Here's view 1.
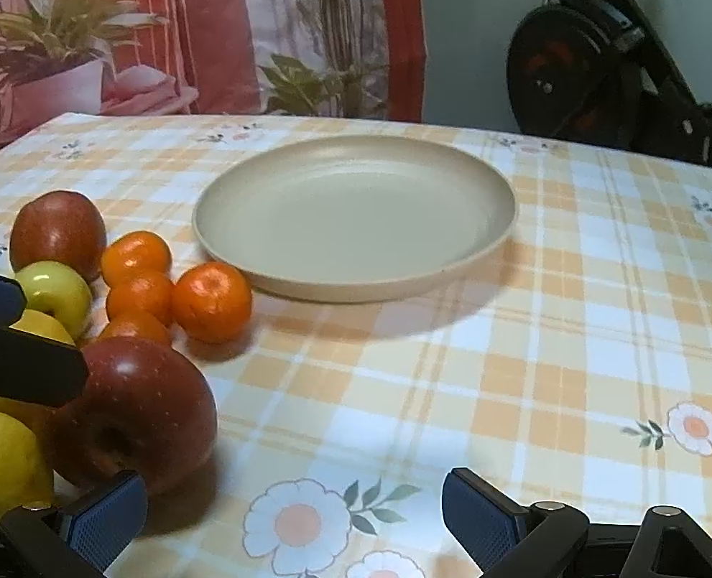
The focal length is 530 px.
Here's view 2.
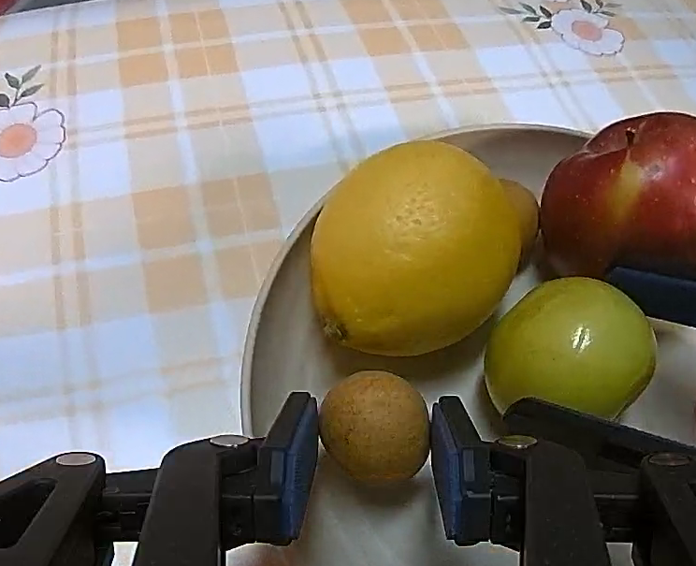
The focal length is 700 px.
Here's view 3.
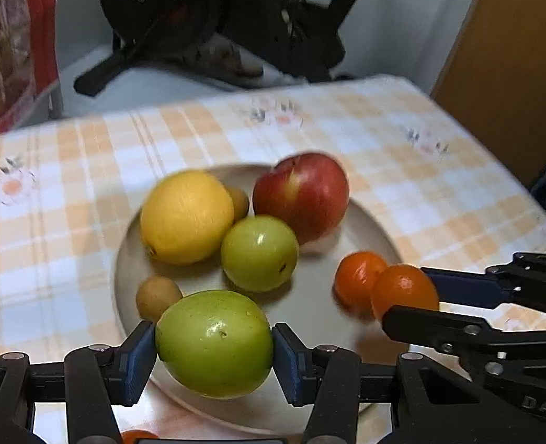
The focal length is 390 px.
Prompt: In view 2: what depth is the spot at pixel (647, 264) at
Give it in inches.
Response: approx. 7.2 inches

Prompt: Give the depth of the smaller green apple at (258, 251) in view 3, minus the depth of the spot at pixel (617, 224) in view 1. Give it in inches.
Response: -4.7 inches

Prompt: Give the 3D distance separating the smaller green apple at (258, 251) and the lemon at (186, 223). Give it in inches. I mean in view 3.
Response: approx. 1.8 inches

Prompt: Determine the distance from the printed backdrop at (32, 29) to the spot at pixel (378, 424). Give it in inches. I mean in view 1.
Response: approx. 29.3 inches

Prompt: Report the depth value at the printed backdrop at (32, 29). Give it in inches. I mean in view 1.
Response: approx. 23.7 inches

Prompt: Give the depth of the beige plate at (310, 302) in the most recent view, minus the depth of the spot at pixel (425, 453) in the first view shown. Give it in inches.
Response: 2.2 inches

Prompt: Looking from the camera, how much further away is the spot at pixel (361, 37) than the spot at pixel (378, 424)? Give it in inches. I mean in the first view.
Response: approx. 29.2 inches

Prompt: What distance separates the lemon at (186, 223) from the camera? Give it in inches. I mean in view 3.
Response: approx. 8.9 inches

